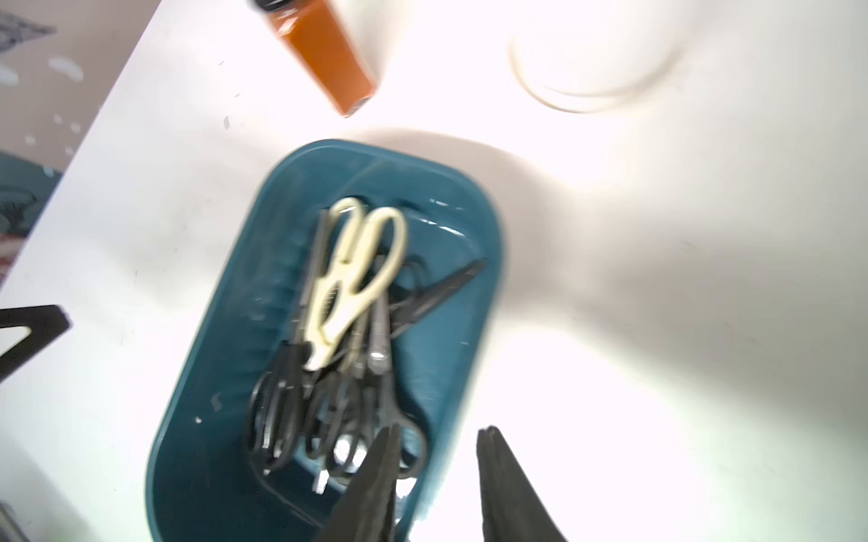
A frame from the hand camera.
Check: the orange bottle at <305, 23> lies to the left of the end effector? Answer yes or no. Yes.
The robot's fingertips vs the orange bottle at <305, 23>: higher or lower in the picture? Lower.
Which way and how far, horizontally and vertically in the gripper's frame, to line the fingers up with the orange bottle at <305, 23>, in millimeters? Left 82 mm / up 132 mm.
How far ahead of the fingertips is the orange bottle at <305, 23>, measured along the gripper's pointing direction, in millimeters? ~172 mm.
